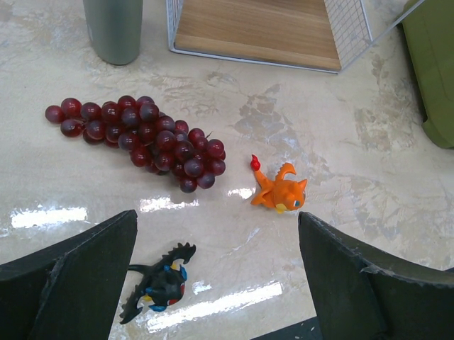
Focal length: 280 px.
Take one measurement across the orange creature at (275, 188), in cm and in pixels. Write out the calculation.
Actual span ~ 5.8 cm
Opposite edges: (271, 208), (281, 166)
Apparent span = sqrt((281 - 271)**2 + (208 - 166)**2) = 43 px
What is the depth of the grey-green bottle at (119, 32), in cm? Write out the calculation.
Actual span ~ 5.9 cm
Opposite edges: (88, 32), (140, 32)
Apparent span = 140 - 88 = 52 px
Depth = focal length * actual span / apparent span = 280 * 5.9 / 52 = 31.8 cm
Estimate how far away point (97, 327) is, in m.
0.102
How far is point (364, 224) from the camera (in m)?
0.421
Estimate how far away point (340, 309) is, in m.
0.093
